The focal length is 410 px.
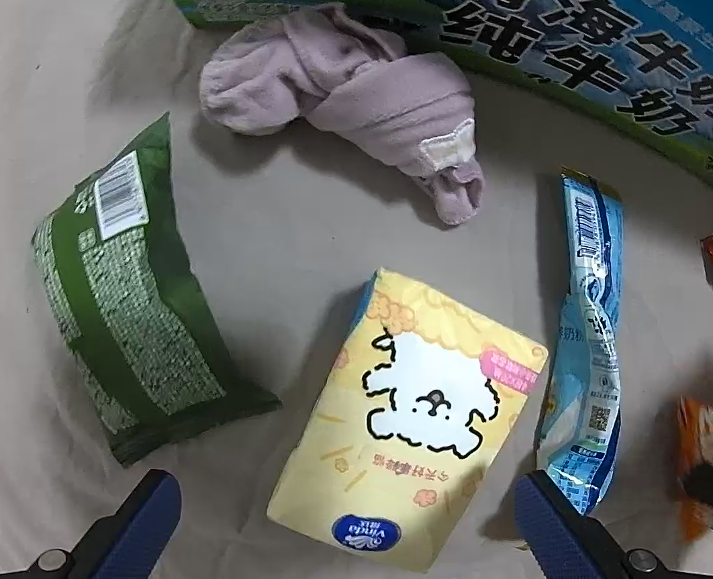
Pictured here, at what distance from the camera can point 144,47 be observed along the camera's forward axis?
21.2cm

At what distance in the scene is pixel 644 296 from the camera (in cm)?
21.4

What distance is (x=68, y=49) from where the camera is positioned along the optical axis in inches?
8.27

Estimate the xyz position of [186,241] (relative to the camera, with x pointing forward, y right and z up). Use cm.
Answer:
(21.3, -9.3, 2.9)

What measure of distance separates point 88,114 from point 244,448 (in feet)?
0.774

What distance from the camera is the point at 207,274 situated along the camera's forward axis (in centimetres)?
21.3

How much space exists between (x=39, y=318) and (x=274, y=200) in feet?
0.553

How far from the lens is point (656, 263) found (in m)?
0.213

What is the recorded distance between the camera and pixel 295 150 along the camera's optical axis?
8.44 inches

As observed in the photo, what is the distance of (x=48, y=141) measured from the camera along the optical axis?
209 millimetres

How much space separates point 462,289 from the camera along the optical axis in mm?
214

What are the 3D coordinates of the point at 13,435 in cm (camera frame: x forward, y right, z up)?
(19.6, -23.7, -9.0)

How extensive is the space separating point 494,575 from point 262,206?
0.849 ft

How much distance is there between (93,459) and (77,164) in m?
0.188

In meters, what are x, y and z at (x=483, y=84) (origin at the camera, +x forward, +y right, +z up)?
(0.208, 0.072, 0.120)

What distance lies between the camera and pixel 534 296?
215 millimetres

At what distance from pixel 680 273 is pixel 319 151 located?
24.3cm

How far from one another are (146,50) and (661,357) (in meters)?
0.392
